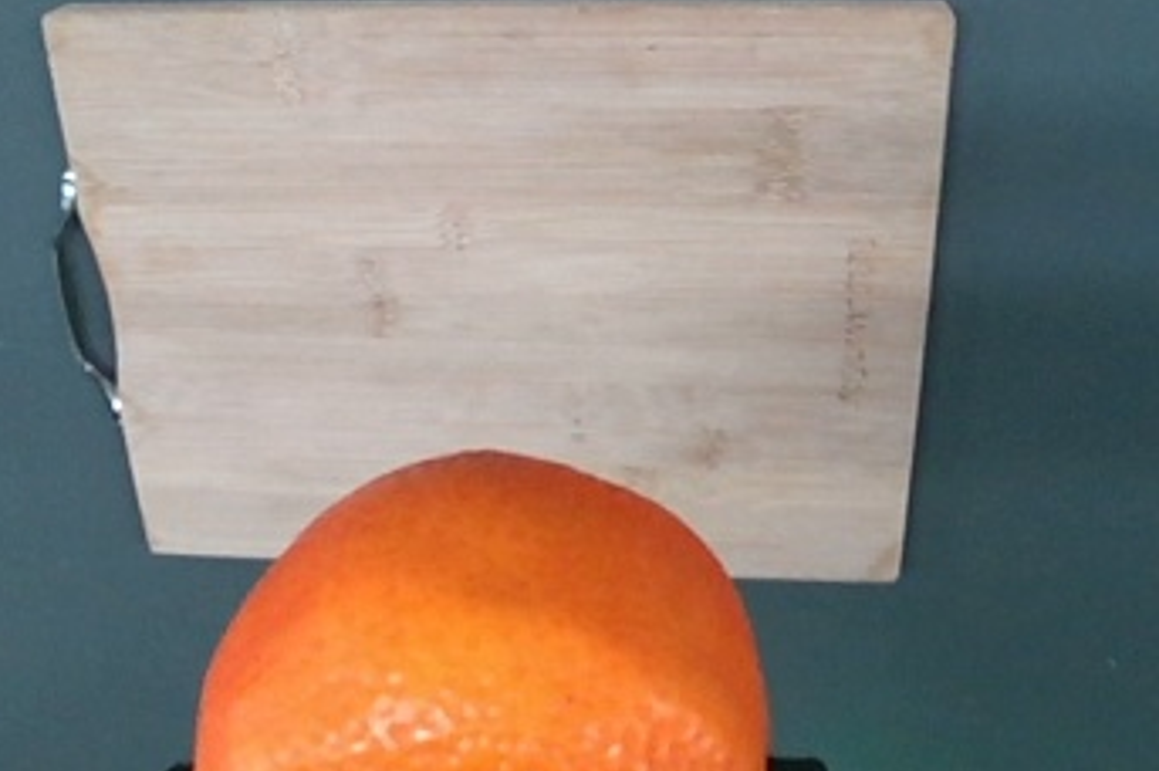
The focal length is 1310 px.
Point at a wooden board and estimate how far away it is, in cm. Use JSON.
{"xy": [613, 238], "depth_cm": 49.7}
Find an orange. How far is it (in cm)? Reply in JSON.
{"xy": [484, 718], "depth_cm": 12.8}
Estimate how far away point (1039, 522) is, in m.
0.545
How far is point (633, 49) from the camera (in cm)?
46.5
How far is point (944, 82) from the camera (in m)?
0.459
